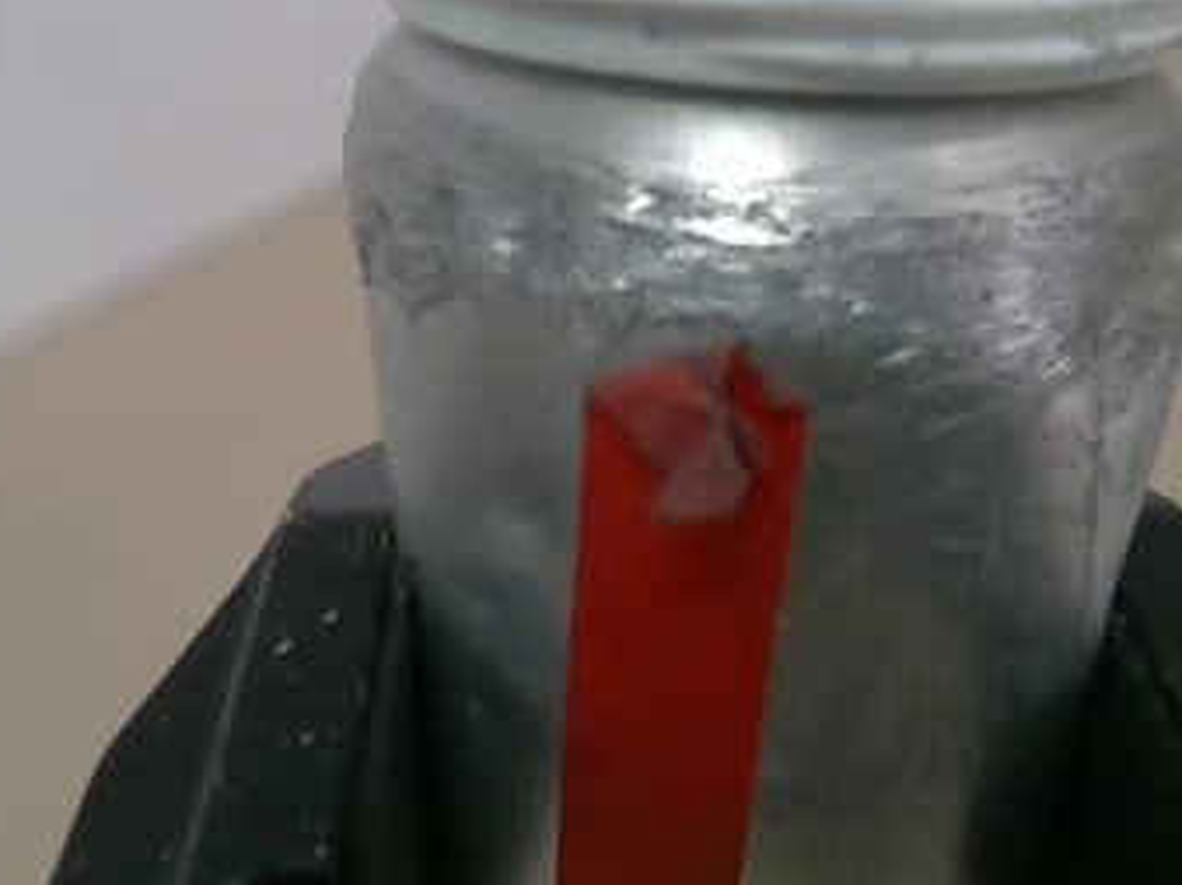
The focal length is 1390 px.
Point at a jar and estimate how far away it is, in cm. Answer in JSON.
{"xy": [778, 418], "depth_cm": 5.8}
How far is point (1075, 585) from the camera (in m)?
0.066
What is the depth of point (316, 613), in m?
0.070
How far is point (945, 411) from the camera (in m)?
0.059
